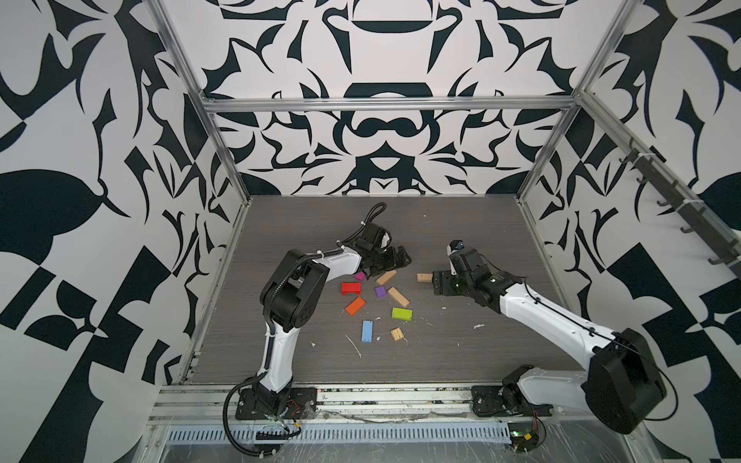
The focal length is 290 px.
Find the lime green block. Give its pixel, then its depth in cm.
(399, 313), 90.0 cm
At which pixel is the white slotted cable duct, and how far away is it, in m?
(461, 433), 0.719 m
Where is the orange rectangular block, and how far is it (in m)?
(358, 303), 0.922 m
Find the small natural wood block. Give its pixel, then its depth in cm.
(397, 333), 86.0 cm
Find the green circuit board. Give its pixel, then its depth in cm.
(524, 437), 71.2 cm
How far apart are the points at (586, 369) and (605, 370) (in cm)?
5.7
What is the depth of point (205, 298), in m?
0.99
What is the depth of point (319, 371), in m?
0.81
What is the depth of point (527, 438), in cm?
71.1
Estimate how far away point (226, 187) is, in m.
1.16
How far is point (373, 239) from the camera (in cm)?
81.6
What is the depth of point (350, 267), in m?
0.71
